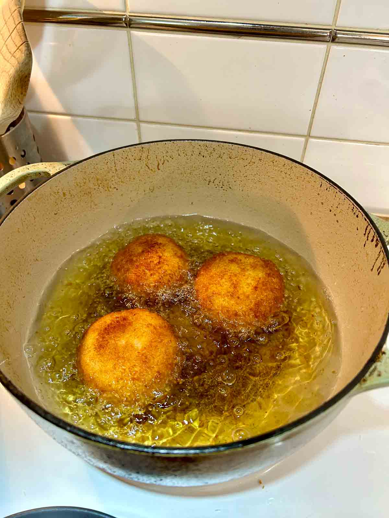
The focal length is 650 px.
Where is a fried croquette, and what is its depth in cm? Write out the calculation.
Location: (128, 354)
Edges: (77, 361), (177, 347)
Size in pixels = √((177 - 77)² + (361 - 347)²) = 101 px
Real size ≈ 8.0 cm
Depth = focal length · real size / size in pixels = 650 · 8.0 / 101 = 51.5 cm
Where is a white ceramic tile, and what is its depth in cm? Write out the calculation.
Location: (225, 81)
Edges: (135, 74), (316, 88)
Size in pixels = √((316 - 135)² + (88 - 74)²) = 182 px
Real size ≈ 17.5 cm
Depth = focal length · real size / size in pixels = 650 · 17.5 / 182 = 62.5 cm
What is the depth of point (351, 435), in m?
0.511
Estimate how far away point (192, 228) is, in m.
0.662
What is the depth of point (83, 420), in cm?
50.9
